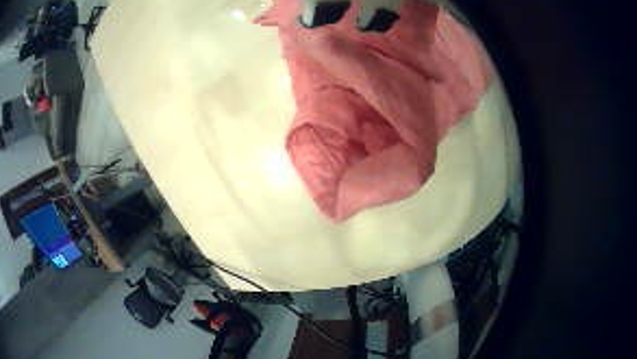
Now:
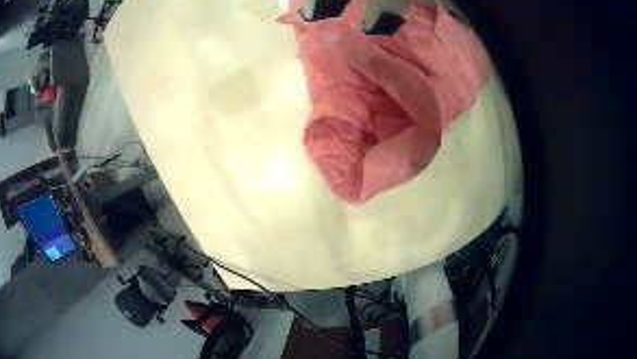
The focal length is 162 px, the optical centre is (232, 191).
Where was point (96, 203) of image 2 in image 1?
[99, 209]
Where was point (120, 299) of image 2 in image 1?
[129, 302]
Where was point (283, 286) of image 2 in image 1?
[284, 286]
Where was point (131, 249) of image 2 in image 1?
[137, 251]
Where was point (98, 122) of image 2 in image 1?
[97, 128]
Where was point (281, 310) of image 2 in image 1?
[288, 306]
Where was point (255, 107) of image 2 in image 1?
[244, 110]
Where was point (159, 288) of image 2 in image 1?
[167, 289]
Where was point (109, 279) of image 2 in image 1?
[118, 283]
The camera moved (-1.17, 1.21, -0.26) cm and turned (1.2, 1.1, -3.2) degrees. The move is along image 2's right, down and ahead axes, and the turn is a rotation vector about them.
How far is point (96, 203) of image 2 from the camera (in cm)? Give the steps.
Same point in image 1: (99, 209)
Lens distortion: too large to triangulate
Depth ~ 77.7 cm
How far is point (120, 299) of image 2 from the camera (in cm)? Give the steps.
Same point in image 1: (129, 302)
Lens distortion: too large to triangulate
Depth ~ 124.0 cm
